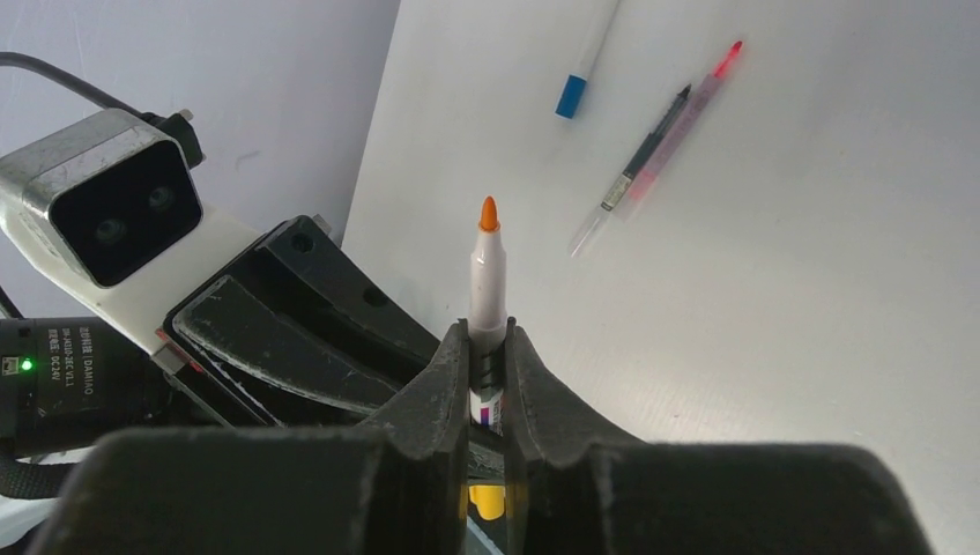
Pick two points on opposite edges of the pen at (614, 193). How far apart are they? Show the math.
Physical size ≈ 15.0 cm
Opposite edges: (571, 253), (690, 90)
Size in pixels = √((690 − 571)² + (253 − 90)²) = 202 px
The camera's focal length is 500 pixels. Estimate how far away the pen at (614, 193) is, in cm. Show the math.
Depth = focal length × physical size ÷ size in pixels = 500 × 15.0 ÷ 202 = 37.1 cm
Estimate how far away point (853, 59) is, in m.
0.285
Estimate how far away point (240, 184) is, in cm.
62.7
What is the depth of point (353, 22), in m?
0.634
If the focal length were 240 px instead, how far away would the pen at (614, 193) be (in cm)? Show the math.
Depth = focal length × physical size ÷ size in pixels = 240 × 15.0 ÷ 202 = 17.8 cm
